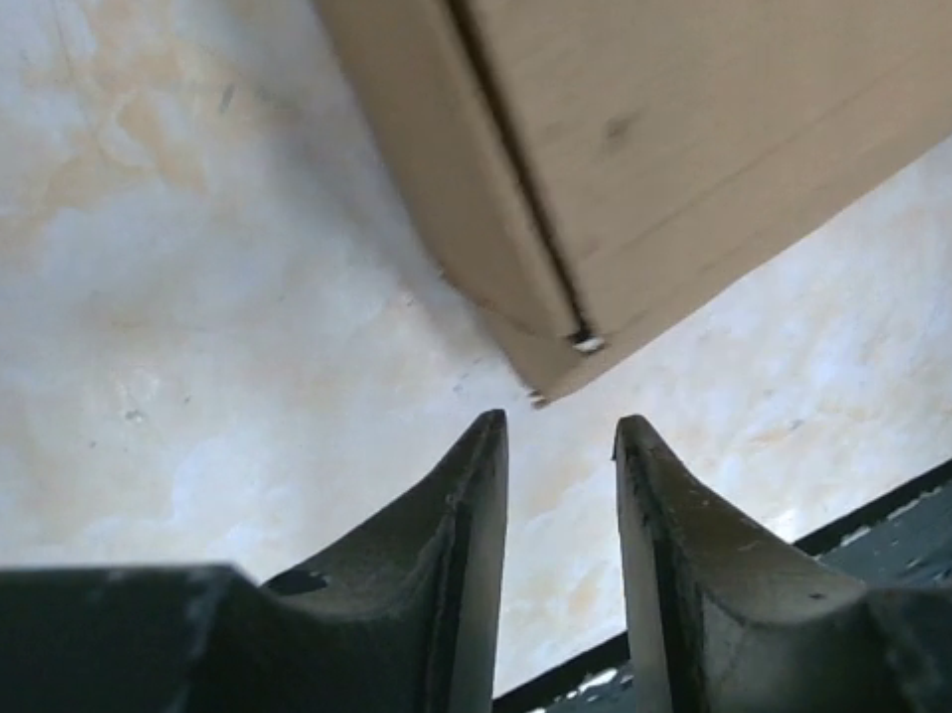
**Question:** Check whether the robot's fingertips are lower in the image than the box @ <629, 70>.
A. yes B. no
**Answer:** A. yes

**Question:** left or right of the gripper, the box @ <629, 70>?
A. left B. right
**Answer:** B. right

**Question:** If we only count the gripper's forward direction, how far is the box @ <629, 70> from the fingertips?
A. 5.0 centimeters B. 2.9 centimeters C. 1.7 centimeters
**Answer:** A. 5.0 centimeters

